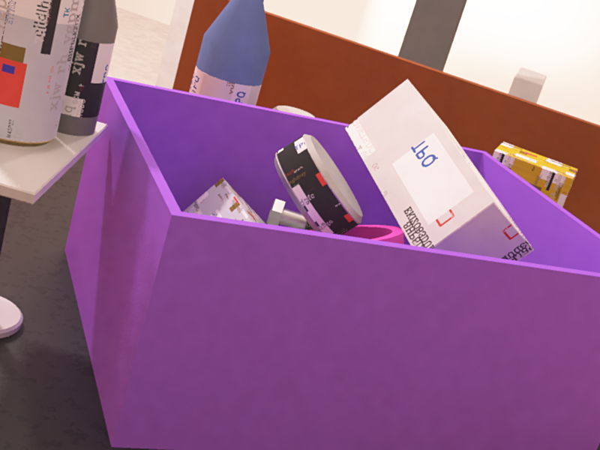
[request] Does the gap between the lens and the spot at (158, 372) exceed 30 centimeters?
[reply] yes
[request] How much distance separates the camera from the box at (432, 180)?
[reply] ~77.3 centimeters
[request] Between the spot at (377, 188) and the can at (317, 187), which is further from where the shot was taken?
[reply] the spot at (377, 188)
